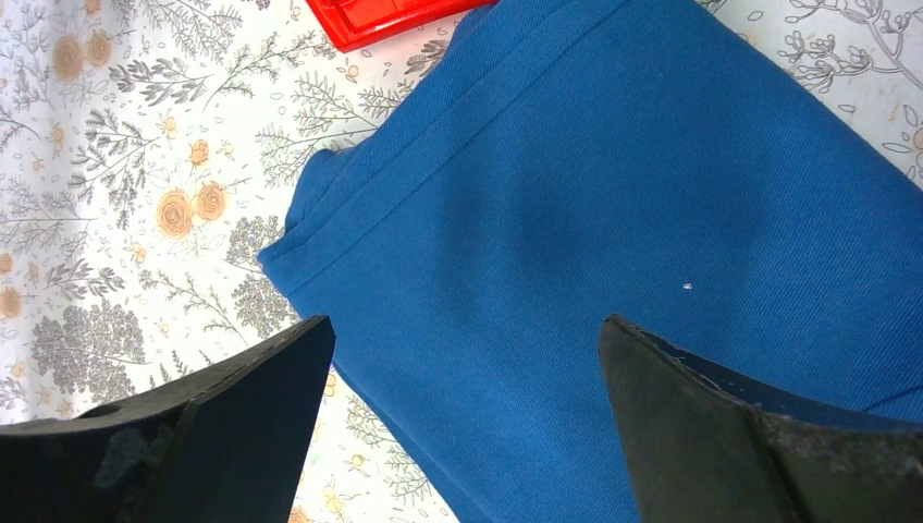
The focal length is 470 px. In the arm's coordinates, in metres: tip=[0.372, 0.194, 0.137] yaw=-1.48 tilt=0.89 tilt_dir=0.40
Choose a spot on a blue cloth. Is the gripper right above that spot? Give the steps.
Blue cloth: at (606, 168)
Where the gripper would land: (534, 295)
Error right in the picture ~ 0.036 m
Error up in the picture ~ 0.062 m
Picture right, in the arm's axes = (cos(yaw), sin(yaw)) = (cos(-1.48), sin(-1.48)) = (0.091, -0.996)
Picture up, in the arm's axes = (-sin(yaw), cos(yaw)) = (0.996, 0.091)
Move = error right * picture right + error up * picture up = 0.036 * (0.091, -0.996) + 0.062 * (0.996, 0.091) = (0.065, -0.030) m
Target = tip + move = (0.372, 0.194) + (0.065, -0.030) = (0.437, 0.164) m
Length of the move = sqrt(0.065**2 + (-0.030)**2) = 0.072 m
Lined up (within 0.02 m)? 0.072 >= 0.02, so no
